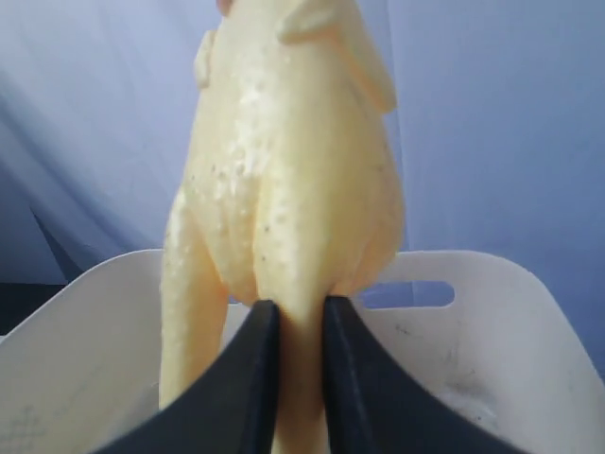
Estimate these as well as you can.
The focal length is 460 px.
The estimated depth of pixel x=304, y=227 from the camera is 11 cm.
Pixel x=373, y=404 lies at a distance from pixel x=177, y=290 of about 10 cm.
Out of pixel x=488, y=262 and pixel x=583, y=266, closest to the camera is pixel x=488, y=262.
